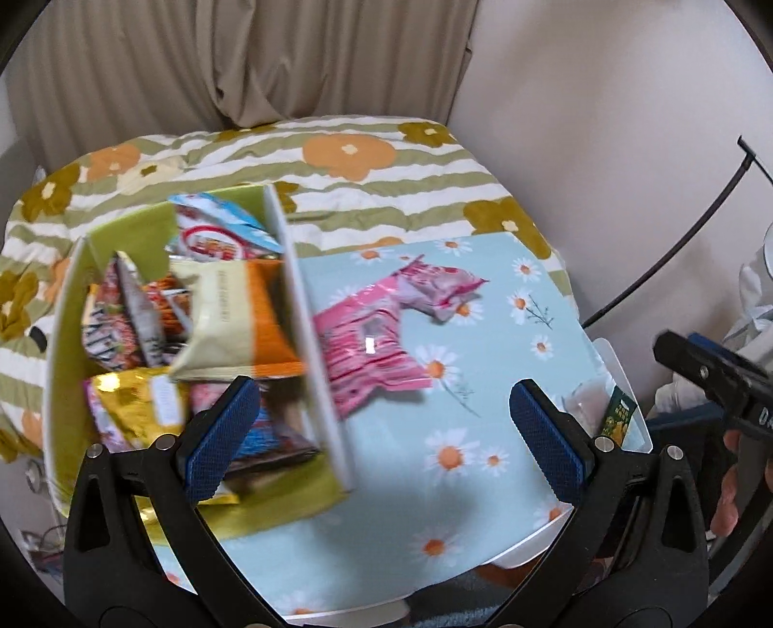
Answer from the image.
The estimated length of the smaller pink packet at (428, 289) is 3.9 inches.
Measured across, the smaller pink packet at (428, 289) comes to 2.5 inches.
Comparing the orange chip bag at (237, 336) with the smaller pink packet at (428, 289), the object at greater depth is the smaller pink packet.
